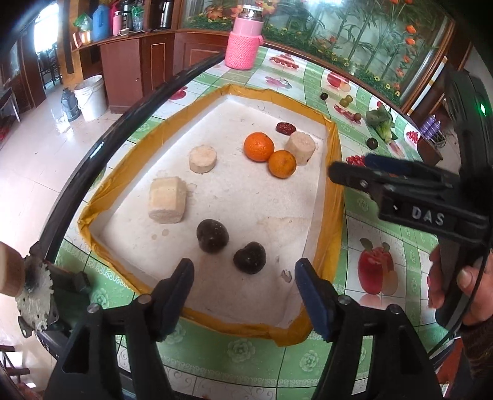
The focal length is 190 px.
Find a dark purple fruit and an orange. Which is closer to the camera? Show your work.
Dark purple fruit: pixel (250, 258), depth ~ 14.0 cm
Orange: pixel (257, 146), depth ~ 20.0 cm
Depths: 14.0 < 20.0
Closer to the camera: dark purple fruit
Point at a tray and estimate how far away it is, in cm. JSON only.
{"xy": [293, 215], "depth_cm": 19.3}
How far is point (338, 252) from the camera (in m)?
0.128
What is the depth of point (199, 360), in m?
0.112
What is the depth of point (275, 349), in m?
0.128
